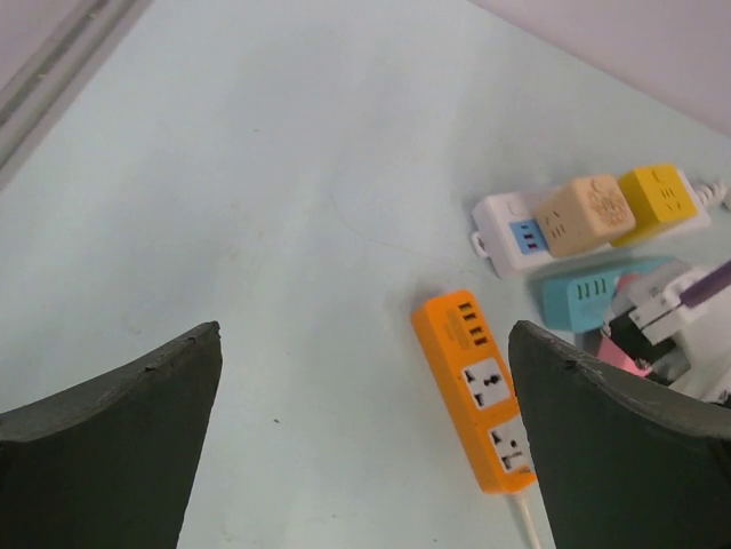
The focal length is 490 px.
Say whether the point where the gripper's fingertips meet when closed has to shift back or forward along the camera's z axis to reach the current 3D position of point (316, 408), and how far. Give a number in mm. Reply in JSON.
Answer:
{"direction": "forward", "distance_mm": 220}

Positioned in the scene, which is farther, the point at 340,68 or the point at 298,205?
the point at 340,68

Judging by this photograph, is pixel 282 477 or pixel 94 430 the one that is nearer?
pixel 94 430

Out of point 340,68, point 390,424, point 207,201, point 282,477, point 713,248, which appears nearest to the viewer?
point 282,477

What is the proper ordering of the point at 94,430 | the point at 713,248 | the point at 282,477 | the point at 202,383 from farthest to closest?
1. the point at 713,248
2. the point at 282,477
3. the point at 202,383
4. the point at 94,430

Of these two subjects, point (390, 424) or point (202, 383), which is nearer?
point (202, 383)

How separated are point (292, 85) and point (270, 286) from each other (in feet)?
0.719

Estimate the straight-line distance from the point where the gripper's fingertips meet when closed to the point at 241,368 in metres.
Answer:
0.239

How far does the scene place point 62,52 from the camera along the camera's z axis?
0.462 m

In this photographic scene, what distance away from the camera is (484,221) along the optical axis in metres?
0.472

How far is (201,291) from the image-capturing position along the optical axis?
0.378 meters

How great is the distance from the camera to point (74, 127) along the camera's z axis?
1.310ft

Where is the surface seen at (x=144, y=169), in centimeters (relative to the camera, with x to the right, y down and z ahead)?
(-18.2, -8.6, 40.4)

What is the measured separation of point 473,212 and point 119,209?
315mm

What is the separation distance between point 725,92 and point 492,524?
2.168ft

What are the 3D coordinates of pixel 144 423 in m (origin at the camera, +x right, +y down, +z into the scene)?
(-0.044, 0.030, 0.099)

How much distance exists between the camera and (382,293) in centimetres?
42.6

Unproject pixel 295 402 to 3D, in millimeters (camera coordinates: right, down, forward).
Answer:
(-52, 95, 366)

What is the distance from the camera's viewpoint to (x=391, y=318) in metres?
0.419

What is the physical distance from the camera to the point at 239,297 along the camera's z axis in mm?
384

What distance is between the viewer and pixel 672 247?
0.569m

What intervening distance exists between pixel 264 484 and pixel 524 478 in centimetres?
19.1

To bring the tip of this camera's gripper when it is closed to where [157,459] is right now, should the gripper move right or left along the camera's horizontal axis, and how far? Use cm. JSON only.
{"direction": "left", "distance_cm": 4.4}

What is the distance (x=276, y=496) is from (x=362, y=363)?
116mm

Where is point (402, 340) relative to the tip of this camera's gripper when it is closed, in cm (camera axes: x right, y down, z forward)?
(3.2, 3.6, 26.4)

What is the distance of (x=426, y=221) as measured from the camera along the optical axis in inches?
18.58

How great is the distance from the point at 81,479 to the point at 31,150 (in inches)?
15.53
